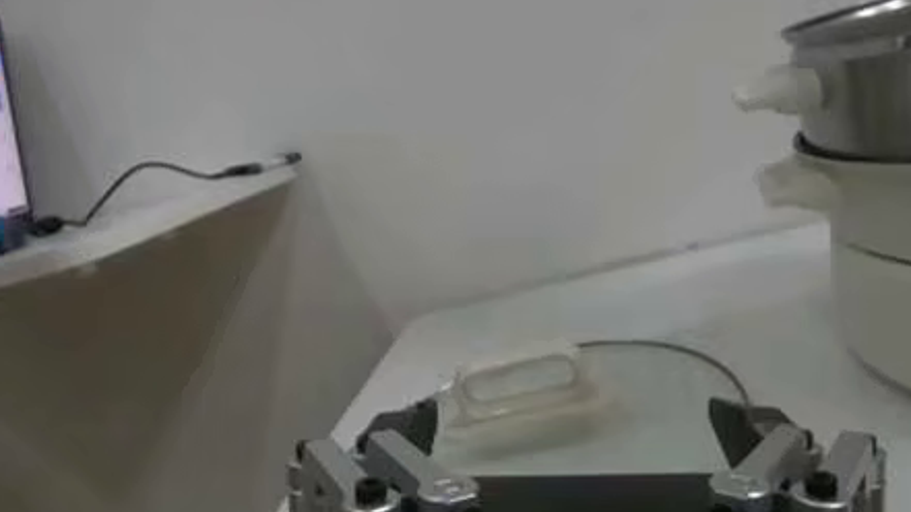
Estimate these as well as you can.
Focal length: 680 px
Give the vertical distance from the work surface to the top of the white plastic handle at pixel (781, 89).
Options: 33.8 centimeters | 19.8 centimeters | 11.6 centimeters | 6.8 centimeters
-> 19.8 centimeters
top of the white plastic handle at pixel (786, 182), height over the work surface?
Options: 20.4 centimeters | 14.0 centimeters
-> 14.0 centimeters
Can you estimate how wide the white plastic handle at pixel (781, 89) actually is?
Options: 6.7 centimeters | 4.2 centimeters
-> 4.2 centimeters
